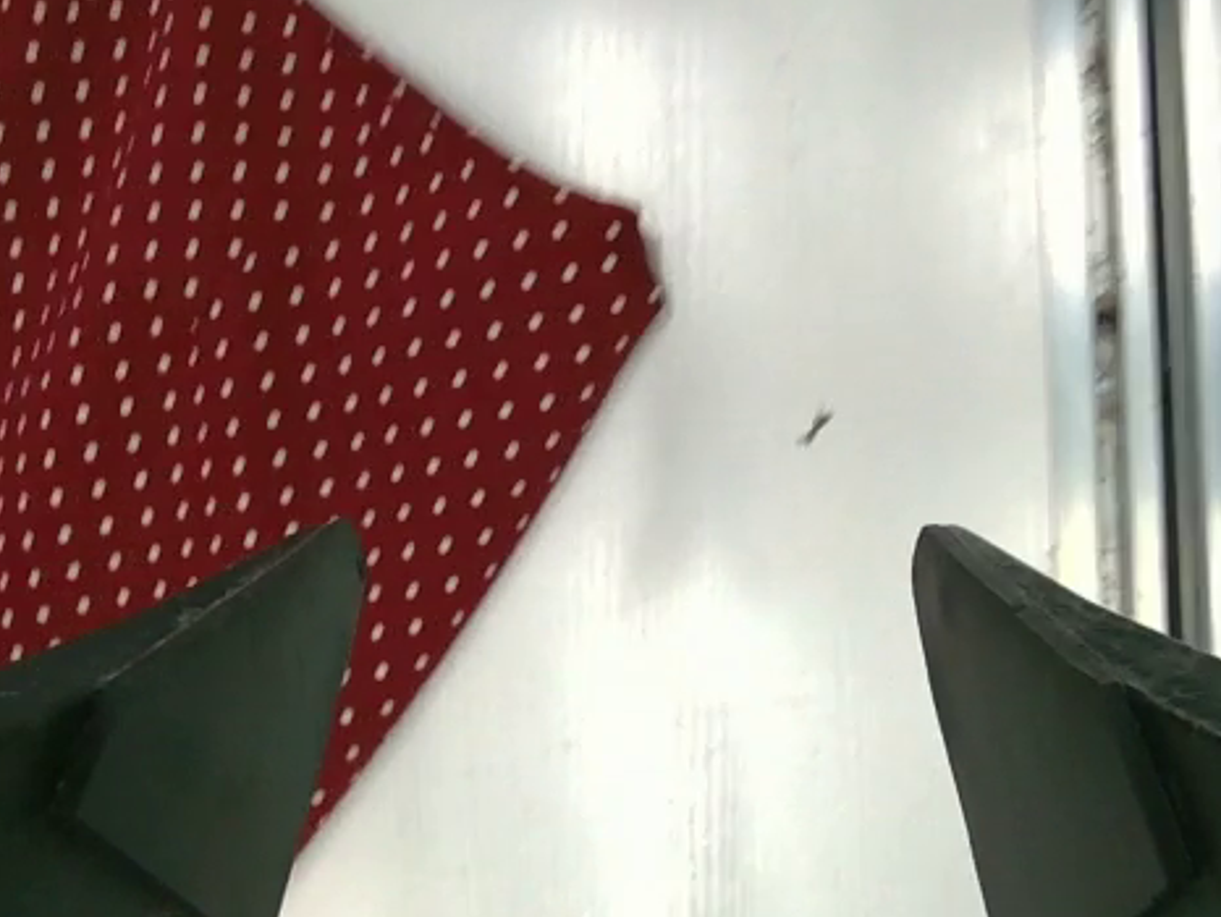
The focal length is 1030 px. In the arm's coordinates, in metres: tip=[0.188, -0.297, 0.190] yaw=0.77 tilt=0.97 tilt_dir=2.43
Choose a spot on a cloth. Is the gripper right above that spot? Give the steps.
Cloth: at (184, 294)
Going straight down, the gripper lands at: (730, 524)
Offset right in the image ≈ -0.175 m
Offset up in the image ≈ 0.077 m
Image right, in the arm's axes = (cos(yaw), sin(yaw)) = (cos(0.77), sin(0.77)) = (0.718, 0.696)
Image up, in the arm's axes = (-sin(yaw), cos(yaw)) = (-0.696, 0.718)
Move = offset right × image right + offset up × image up = -0.175 × (0.718, 0.696) + 0.077 × (-0.696, 0.718) = (-0.179, -0.067) m
Goal = tip + move = (0.188, -0.297) + (-0.179, -0.067) = (0.009, -0.364) m
Length of the move = √((-0.179)² + (-0.067)²) = 0.191 m
Lined up (within 0.02 m)? 0.191 ≥ 0.02, so no
